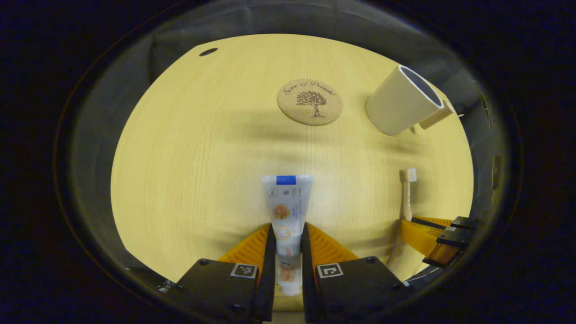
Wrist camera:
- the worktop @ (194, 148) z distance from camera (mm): 158
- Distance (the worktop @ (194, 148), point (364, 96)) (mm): 283
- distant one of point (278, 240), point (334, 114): point (334, 114)
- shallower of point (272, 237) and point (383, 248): point (272, 237)
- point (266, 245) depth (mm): 93
